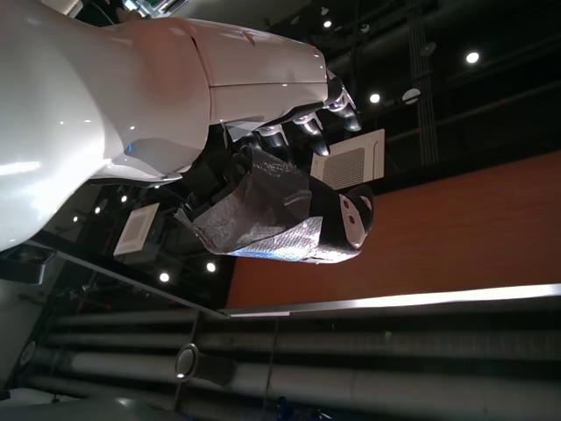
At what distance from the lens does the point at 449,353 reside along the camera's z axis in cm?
229.0

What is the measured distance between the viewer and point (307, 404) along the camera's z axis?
8.623 feet
